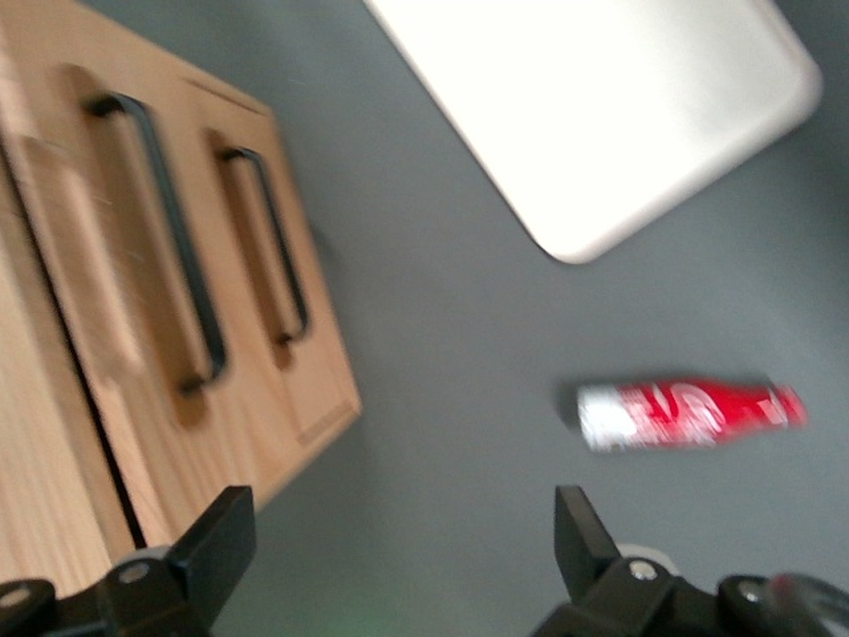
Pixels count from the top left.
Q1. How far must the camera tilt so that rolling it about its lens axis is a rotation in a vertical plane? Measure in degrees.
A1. 75

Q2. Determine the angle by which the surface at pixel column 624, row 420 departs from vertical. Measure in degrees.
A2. 82

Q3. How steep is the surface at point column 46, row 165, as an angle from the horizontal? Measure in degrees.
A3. 78

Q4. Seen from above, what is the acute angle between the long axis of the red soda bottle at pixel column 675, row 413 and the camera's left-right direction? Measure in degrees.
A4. 5

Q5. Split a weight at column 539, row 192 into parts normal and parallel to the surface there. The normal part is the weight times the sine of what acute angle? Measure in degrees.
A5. 89

